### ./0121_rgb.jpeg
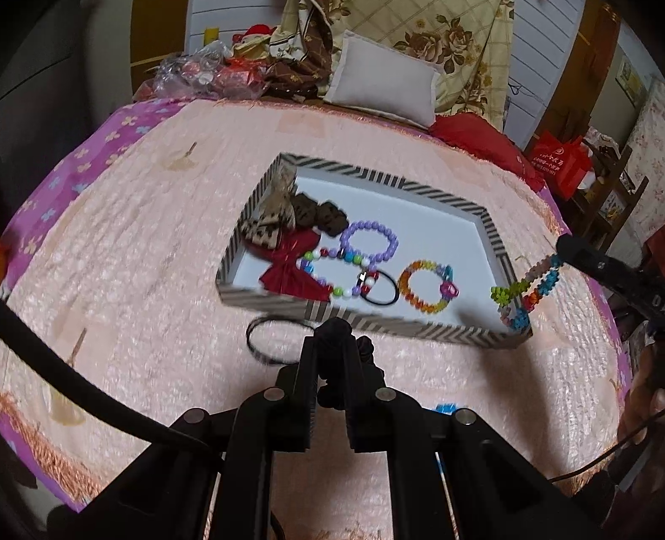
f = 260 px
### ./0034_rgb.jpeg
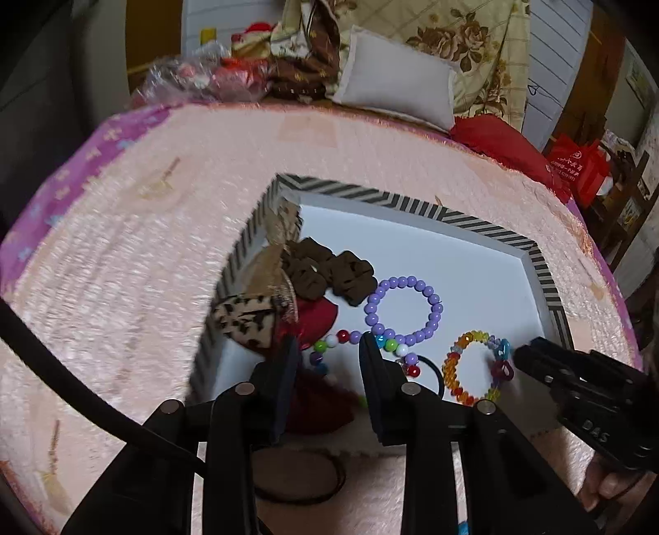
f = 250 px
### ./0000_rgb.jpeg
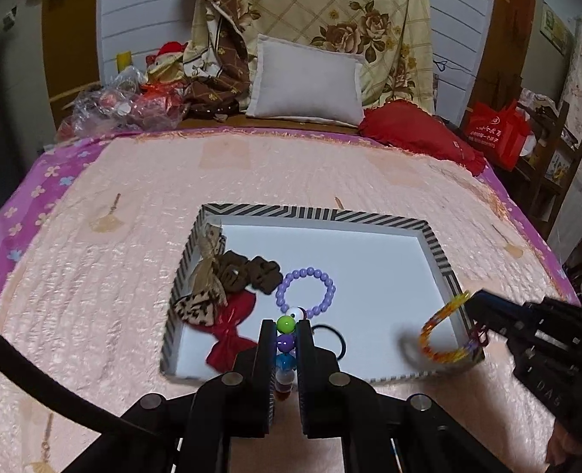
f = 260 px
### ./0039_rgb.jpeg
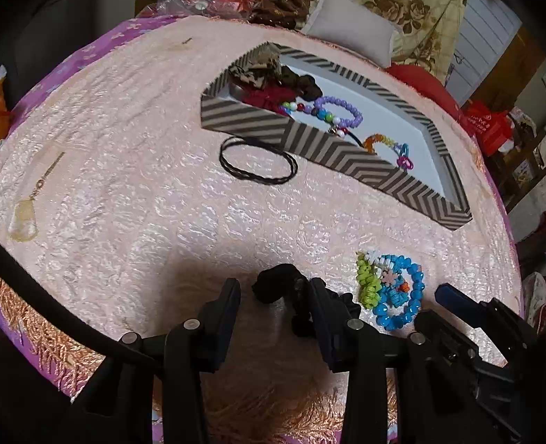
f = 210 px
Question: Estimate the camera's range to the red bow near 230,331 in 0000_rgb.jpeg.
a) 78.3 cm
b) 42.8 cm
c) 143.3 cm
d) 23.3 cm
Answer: d

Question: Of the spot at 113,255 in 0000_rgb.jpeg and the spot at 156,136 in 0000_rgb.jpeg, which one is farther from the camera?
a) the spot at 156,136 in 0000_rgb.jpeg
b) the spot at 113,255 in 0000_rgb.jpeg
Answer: a

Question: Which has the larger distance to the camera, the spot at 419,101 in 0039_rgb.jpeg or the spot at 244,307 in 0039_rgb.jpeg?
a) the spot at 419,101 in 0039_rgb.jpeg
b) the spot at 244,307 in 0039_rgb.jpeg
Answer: a

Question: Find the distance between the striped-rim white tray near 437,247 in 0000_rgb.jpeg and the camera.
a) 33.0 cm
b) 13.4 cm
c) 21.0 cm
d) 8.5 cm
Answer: a

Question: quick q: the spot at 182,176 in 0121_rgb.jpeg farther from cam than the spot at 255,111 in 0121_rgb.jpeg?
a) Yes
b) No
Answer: b

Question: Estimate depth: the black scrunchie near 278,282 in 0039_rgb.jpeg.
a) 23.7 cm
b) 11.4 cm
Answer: b

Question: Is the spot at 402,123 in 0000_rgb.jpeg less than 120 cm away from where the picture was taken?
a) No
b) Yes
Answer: b

